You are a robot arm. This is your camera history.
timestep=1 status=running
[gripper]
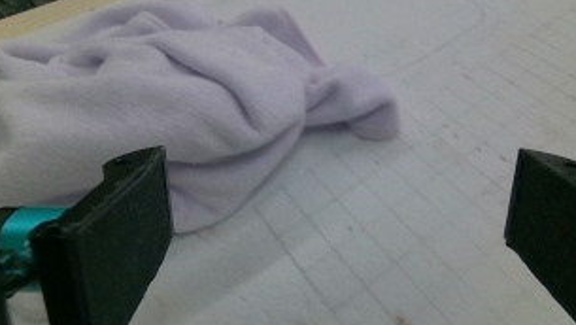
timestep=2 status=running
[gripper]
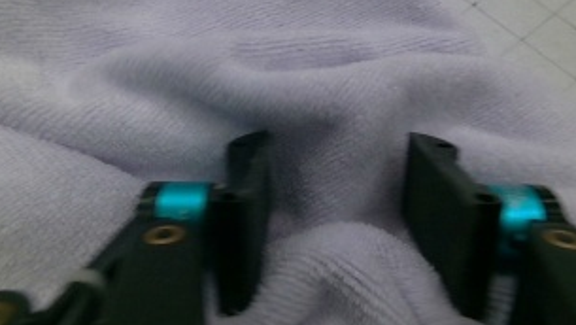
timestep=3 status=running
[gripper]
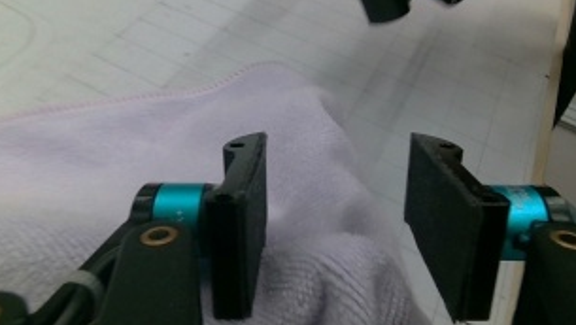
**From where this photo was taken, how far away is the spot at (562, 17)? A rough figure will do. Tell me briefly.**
29 centimeters.

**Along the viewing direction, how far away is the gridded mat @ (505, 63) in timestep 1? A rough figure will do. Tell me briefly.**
It's about 29 centimeters away.

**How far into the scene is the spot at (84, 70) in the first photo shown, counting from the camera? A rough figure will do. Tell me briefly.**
Maybe 23 centimeters.

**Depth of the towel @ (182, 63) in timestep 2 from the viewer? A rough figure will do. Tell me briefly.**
Its depth is about 9 centimeters.

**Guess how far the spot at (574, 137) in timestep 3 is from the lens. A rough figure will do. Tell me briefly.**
Roughly 110 centimeters from the viewpoint.

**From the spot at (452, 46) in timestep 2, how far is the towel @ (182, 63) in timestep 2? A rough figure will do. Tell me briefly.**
Roughly 7 centimeters in a straight line.

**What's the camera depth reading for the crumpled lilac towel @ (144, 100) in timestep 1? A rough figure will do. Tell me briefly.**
The camera is 18 centimeters from the crumpled lilac towel @ (144, 100) in timestep 1.

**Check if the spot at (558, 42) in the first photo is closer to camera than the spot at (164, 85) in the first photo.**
no

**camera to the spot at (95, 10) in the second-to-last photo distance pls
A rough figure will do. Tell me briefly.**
11 centimeters, roughly.

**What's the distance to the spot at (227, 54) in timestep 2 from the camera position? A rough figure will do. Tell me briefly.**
10 centimeters, roughly.

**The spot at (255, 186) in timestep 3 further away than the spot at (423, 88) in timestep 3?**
no

